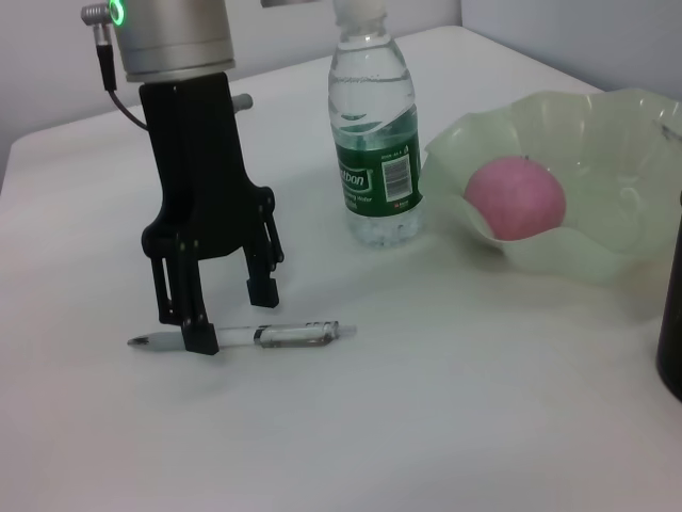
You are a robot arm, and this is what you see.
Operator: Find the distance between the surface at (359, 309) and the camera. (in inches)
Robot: 16.7
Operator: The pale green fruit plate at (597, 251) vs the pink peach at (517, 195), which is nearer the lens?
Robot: pale green fruit plate
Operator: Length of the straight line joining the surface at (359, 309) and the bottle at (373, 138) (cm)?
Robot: 11.4
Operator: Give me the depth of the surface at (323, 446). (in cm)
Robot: 33.9
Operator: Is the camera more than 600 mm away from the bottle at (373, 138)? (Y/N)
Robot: N
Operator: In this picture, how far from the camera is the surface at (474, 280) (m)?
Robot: 0.434
